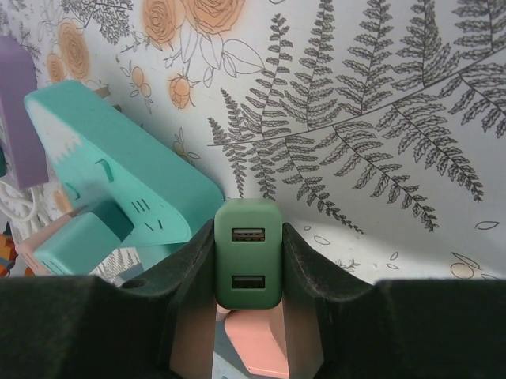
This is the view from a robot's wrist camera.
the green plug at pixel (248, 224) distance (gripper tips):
3 cm
